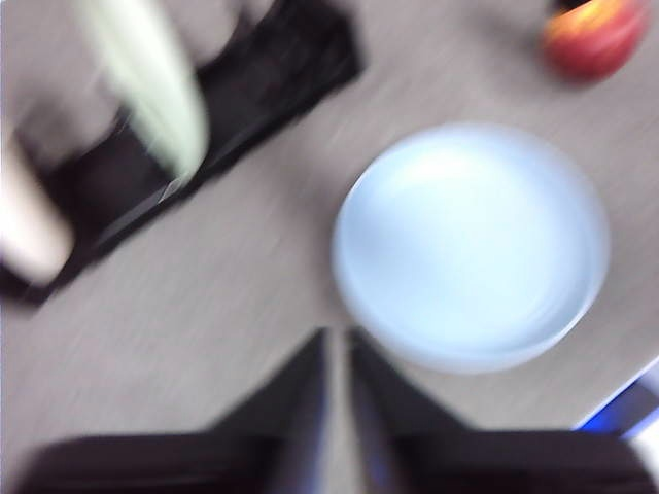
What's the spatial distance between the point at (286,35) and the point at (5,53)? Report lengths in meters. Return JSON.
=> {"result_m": 0.372}
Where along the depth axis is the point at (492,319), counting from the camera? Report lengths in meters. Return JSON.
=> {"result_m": 0.363}
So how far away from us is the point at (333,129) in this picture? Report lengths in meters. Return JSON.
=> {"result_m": 0.457}
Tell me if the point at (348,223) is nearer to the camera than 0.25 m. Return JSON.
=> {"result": false}
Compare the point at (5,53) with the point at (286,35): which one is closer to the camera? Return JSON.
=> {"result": "point at (286,35)"}
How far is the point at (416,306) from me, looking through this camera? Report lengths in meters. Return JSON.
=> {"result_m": 0.377}
